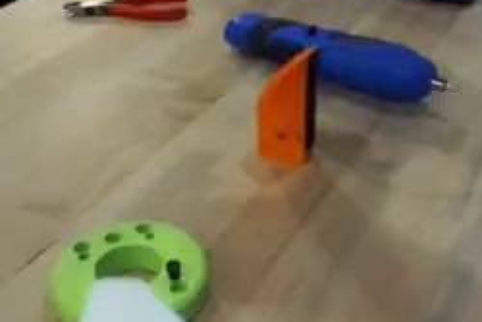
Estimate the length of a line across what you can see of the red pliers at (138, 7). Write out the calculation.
Physical size: about 12.9 cm
Opposite edges: (68, 15), (187, 3)
Apparent size = sqrt((187 - 68)^2 + (15 - 3)^2) = 120 px
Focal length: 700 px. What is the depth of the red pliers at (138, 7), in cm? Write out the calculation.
Depth = focal length * physical size / apparent size = 700 * 12.9 / 120 = 75.2 cm
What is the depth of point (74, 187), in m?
0.499
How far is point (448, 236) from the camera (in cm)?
45.4
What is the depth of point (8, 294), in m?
0.412
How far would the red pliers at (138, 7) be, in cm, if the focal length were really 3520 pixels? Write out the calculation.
Depth = focal length * physical size / apparent size = 3520 * 12.9 / 120 = 378.4 cm
